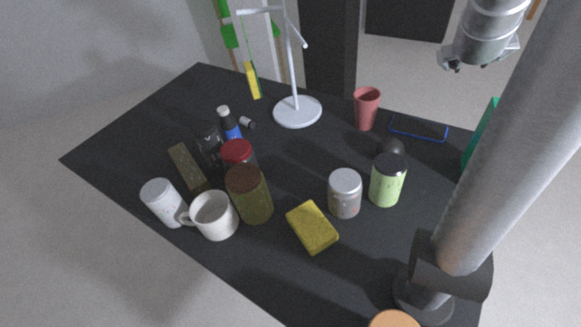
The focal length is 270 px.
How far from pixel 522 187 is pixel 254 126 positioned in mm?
722

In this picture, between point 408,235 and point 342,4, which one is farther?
point 342,4

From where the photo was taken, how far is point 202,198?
626 mm

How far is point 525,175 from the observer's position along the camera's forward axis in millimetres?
208

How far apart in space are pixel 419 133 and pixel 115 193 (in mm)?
860

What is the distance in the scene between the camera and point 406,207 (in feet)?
2.011

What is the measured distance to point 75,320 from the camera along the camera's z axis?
51.99 inches

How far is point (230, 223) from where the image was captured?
605 mm

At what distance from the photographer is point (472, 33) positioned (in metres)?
0.360

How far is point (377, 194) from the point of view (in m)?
0.592

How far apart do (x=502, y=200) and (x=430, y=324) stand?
0.308 m

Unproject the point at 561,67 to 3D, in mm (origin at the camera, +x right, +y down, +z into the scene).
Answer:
(159, -56, 160)

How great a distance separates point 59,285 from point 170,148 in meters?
1.302

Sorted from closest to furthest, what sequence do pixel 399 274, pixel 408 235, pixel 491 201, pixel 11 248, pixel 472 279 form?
pixel 491 201, pixel 472 279, pixel 399 274, pixel 408 235, pixel 11 248

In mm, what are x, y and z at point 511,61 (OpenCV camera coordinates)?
(1809, -834, 2219)

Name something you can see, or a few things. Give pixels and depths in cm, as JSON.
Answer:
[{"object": "cup", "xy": [366, 108], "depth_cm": 72.0}, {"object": "box", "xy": [189, 169], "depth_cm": 72.5}, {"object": "can", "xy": [164, 201], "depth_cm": 58.2}, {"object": "sponge", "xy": [252, 79], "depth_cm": 70.4}]

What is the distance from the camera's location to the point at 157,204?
0.576 m

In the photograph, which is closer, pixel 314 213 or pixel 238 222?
pixel 314 213
